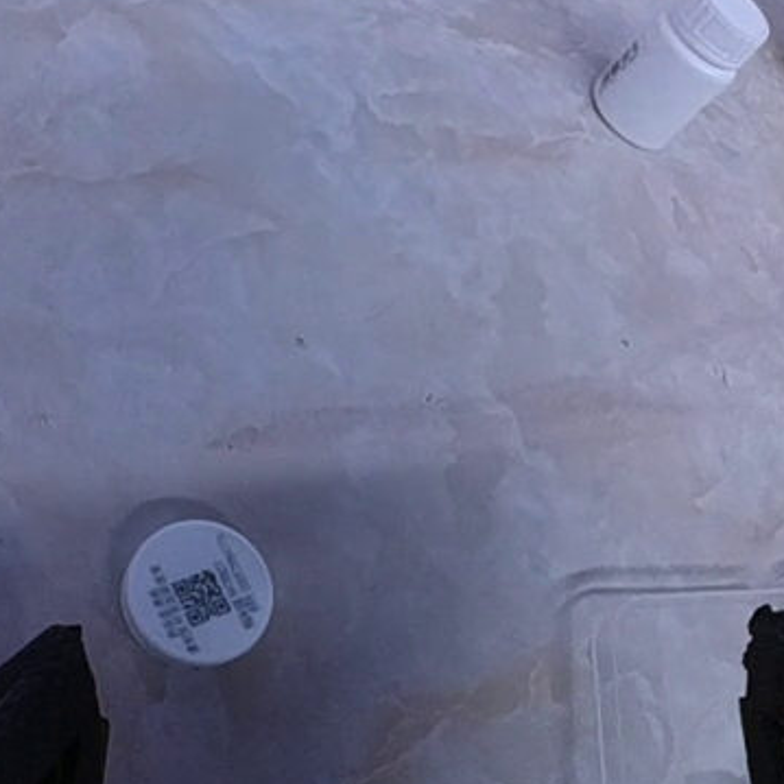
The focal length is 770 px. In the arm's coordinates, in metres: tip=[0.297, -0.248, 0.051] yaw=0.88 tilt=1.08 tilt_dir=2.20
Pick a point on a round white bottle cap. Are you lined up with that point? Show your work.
Round white bottle cap: at (197, 584)
Going straight down, the gripper lands at: (318, 687)
Offset right in the image ≈ -0.026 m
Offset up in the image ≈ 0.015 m
Image right, in the arm's axes = (cos(yaw), sin(yaw)) = (cos(0.88), sin(0.88)) = (0.637, 0.771)
Image up, in the arm's axes = (-sin(yaw), cos(yaw)) = (-0.771, 0.637)
Move = offset right · image right + offset up · image up = -0.026 · (0.637, 0.771) + 0.015 · (-0.771, 0.637) = (-0.028, -0.010) m
Goal = tip + move = (0.297, -0.248) + (-0.028, -0.010) = (0.269, -0.258) m
Length of the move = √((-0.028)² + (-0.010)²) = 0.030 m
Lined up (within 0.02 m)? 0.030 ≥ 0.02, so no
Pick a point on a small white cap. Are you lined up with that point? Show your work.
Small white cap: at (717, 16)
Going straight down, the gripper lands at: (318, 687)
Offset right in the image ≈ 0.093 m
Offset up in the image ≈ 0.169 m
Image right, in the arm's axes = (cos(yaw), sin(yaw)) = (cos(0.88), sin(0.88)) = (0.637, 0.771)
Image up, in the arm's axes = (-sin(yaw), cos(yaw)) = (-0.771, 0.637)
Move = offset right · image right + offset up · image up = 0.093 · (0.637, 0.771) + 0.169 · (-0.771, 0.637) = (-0.071, 0.179) m
Goal = tip + move = (0.297, -0.248) + (-0.071, 0.179) = (0.226, -0.069) m
Length of the move = √((-0.071)² + 0.179²) = 0.193 m
Lined up (within 0.02 m)? 0.193 ≥ 0.02, so no
